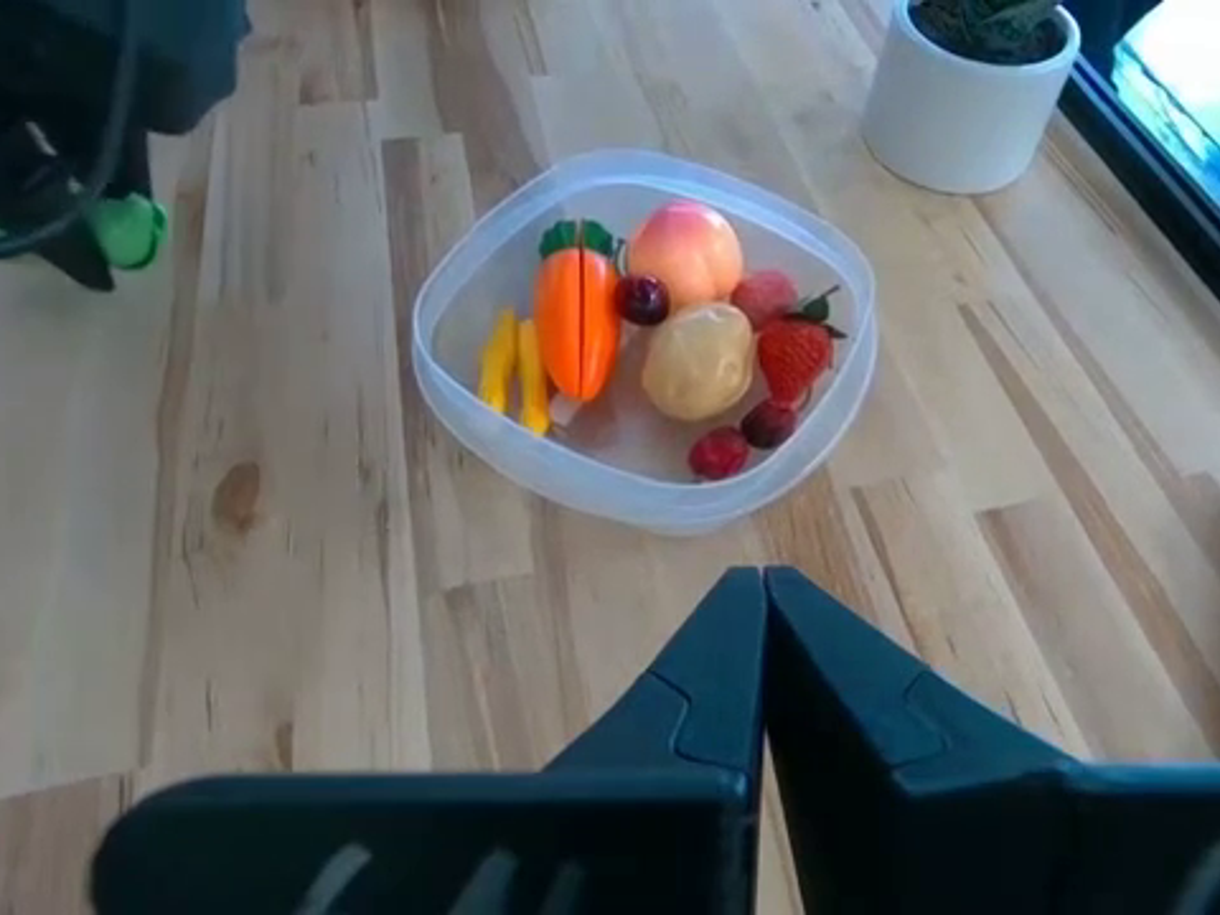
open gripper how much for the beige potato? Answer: 5 cm
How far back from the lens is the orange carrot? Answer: 35 cm
